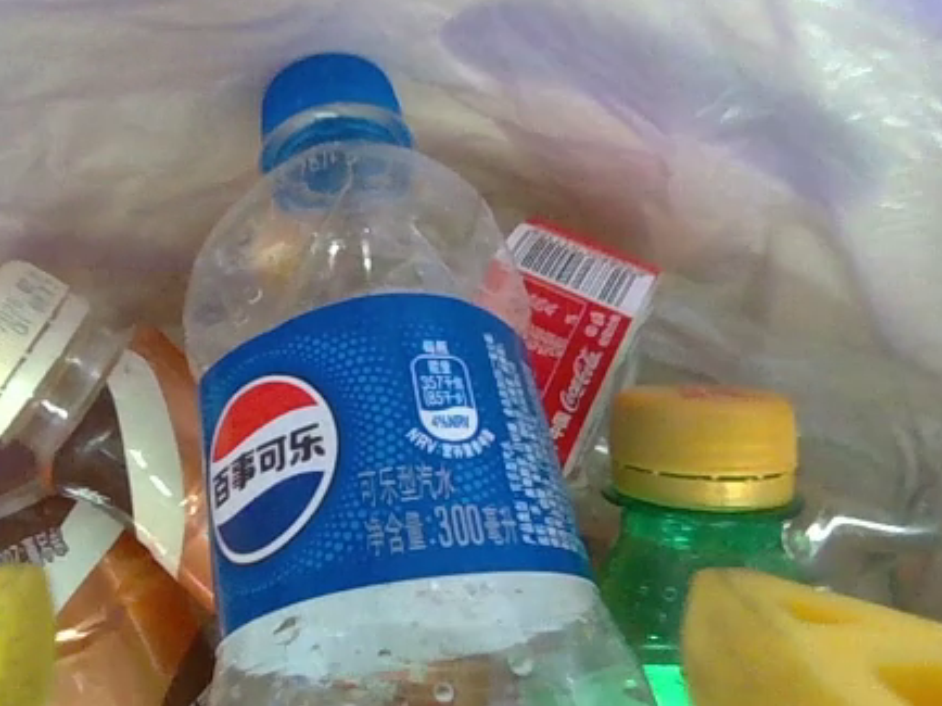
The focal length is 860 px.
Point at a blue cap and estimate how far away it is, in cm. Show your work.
Position in the image: (322, 81)
Edge pixels: (264, 101), (388, 78)
Span in pixels = √((388 - 264)² + (101 - 78)²) = 126 px
True span ≈ 2.4 cm
Distance = focal length · true span / span in pixels = 860 · 2.4 / 126 = 16.4 cm
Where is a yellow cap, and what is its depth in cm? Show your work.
Position in the image: (689, 446)
Edge pixels: (610, 448), (795, 448)
Span in pixels = 795 - 610 = 185 px
True span ≈ 2.8 cm
Distance = focal length · true span / span in pixels = 860 · 2.8 / 185 = 13.0 cm
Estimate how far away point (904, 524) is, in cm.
15.5
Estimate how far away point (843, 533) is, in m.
0.158
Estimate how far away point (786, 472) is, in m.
0.135
